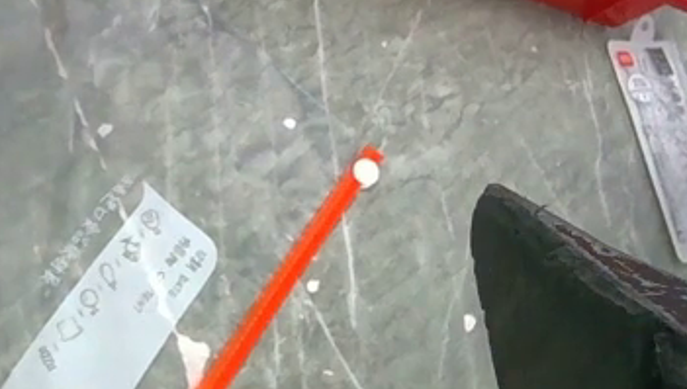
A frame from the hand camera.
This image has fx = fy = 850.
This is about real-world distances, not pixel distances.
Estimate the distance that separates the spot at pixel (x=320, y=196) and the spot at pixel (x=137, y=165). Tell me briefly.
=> Roughly 11.0 centimeters in a straight line.
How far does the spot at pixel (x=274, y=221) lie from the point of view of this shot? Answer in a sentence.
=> It's 47.5 centimeters away.
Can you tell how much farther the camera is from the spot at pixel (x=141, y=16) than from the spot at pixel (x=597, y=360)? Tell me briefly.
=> by 36.5 centimeters
